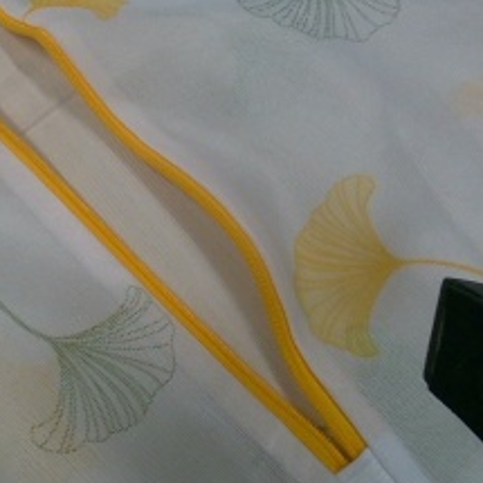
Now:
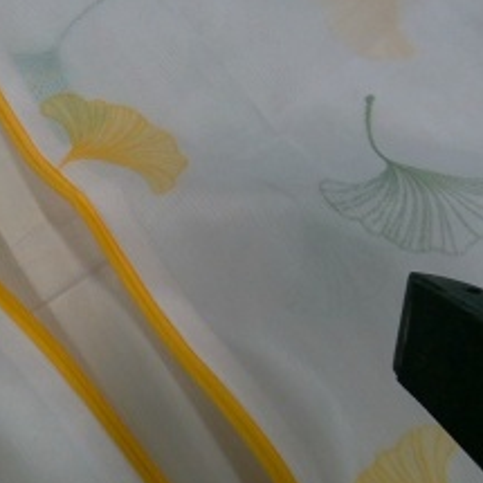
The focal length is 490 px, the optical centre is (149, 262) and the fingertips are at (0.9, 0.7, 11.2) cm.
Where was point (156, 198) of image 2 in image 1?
[102, 23]
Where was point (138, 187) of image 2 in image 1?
[87, 18]
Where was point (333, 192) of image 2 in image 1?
[249, 1]
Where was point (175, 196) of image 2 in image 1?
[118, 20]
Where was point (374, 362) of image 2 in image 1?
[303, 142]
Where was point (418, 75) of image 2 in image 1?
out of view
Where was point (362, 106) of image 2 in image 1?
out of view
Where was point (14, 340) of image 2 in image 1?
[1, 156]
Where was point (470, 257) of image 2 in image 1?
[372, 42]
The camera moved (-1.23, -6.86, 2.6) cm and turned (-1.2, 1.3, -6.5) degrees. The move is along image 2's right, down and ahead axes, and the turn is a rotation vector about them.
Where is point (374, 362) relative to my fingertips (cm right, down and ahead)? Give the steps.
Same point in image 1: (303, 142)
Lens distortion: small
With the camera's turn undone = (303, 142) rotated by (1.2, -1.3, 6.5) degrees = (305, 150)
Disparity in y = 150 - 362 = -212 px
Pixels from centre = 150 - 262 = -112 px
Depth = (focal length · move down - pixels from centre · move ahead) / disparity = (490 · (-6.86) - (-112) · 2.6) / (-212) = (-3361.4 - (-291.2)) / (-212) = -3070.2 / (-212) = 14.5 cm
Right of the camera = (x - centre x) · depth / focal length = (374 - 149) · 14.5 / 490 = 6.7 cm
Down from the camera = (y - centre y) · depth / focal length = (362 - 262) · 14.5 / 490 = 3.0 cm
From the fingertips = (right, down, depth) - fingertips = (6.7, 3.0, 14.5) - (0.9, 0.7, 11.2) = (5.8, 2.3, 3.3) cm
If I closed now, would that point be between the fingertips? no
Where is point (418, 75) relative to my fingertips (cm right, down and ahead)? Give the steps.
Same point in image 1: out of view, so can't triangulate
Depth by eye ≈ 16.5 cm
Right of the camera ≈ 9.2 cm
Down from the camera ≈ -6.4 cm
From the fingertips = (right, down, depth) - fingertips = (9.2, -6.4, 16.5) - (0.9, 0.7, 11.2) = (8.3, -7.1, 5.3) cm
If I closed now, would that point be between the fingertips? no
